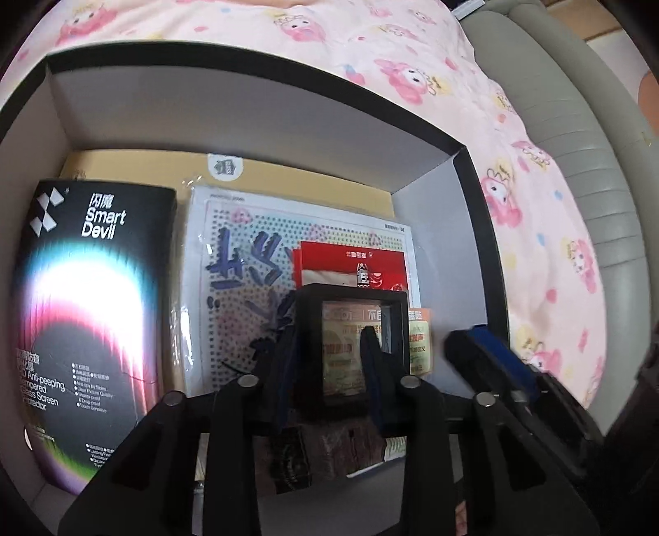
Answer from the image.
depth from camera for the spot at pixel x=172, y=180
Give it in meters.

0.137 m.

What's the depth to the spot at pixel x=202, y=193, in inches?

5.2 in.

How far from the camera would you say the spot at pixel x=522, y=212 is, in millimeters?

260 mm.

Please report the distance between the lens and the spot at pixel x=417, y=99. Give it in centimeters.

24.6 cm.

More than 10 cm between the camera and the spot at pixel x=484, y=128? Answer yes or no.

Yes.

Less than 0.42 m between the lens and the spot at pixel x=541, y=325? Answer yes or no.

Yes.

